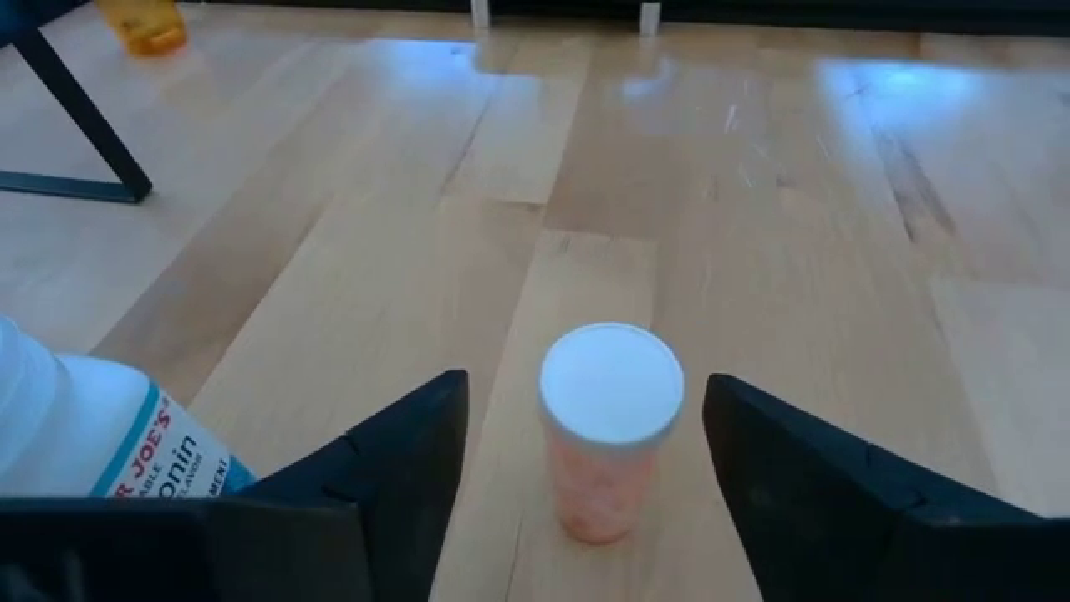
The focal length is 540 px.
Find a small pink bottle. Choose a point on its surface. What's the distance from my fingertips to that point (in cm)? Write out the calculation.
Where the fingertips would meet: pixel (590, 400), depth ≈ 11.0 cm
Small pink bottle: pixel (611, 378), depth ≈ 10.1 cm
Ahead = object depth - fingertip depth = 10.1 - 11.0 = -0.9 cm
Right of the fingertips ≈ 0.3 cm
Down from the fingertips ≈ -0.5 cm
Straight-line distance = √(ahead² + right² + down²) = √((-0.9)² + 0.3² + (-0.5)²) = 1.1 cm
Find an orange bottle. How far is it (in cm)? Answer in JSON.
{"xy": [146, 24], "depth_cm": 33.0}
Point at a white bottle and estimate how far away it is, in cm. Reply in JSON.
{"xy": [102, 437], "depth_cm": 9.4}
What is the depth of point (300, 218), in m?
0.230
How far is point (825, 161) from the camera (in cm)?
24.1
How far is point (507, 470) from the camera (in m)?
0.153
